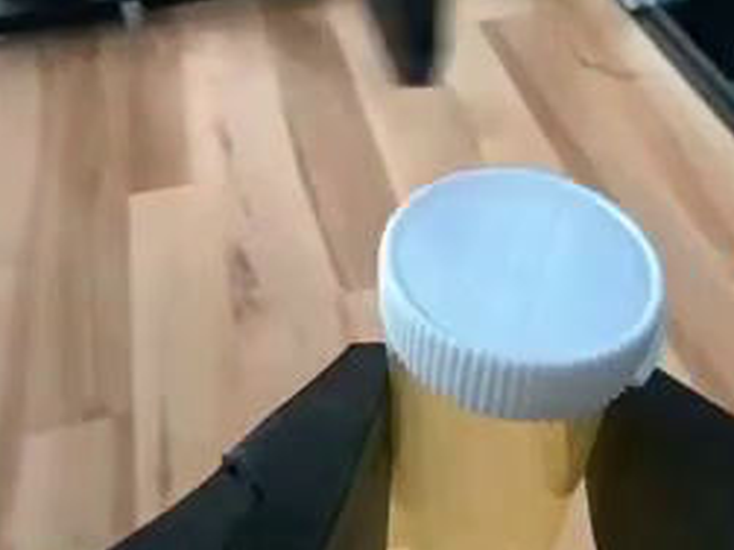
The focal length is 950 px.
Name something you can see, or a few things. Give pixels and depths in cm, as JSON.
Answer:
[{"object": "yellow medicine bottle", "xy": [481, 484], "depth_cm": 9.8}]

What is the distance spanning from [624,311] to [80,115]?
0.503m

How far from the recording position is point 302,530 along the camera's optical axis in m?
0.065

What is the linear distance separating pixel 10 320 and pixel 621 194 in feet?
0.951

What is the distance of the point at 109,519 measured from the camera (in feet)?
1.156

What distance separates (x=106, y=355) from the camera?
0.411 m

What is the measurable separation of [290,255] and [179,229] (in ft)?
0.200

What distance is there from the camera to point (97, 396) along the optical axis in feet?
1.296

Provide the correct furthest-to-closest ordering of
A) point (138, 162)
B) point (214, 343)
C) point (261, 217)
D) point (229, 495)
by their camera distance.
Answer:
point (138, 162), point (261, 217), point (214, 343), point (229, 495)

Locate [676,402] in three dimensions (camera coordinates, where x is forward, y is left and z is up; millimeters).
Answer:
(88, -29, -12)

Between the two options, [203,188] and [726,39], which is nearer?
[203,188]

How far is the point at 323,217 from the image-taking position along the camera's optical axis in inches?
18.23

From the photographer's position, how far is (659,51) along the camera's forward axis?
546 mm

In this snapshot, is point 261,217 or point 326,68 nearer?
point 261,217

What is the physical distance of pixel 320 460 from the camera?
0.076 meters

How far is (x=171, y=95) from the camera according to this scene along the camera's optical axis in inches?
21.79

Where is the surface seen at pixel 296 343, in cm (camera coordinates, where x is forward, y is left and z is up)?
(40.5, 2.9, -2.9)

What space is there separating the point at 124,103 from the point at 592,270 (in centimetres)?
49.8
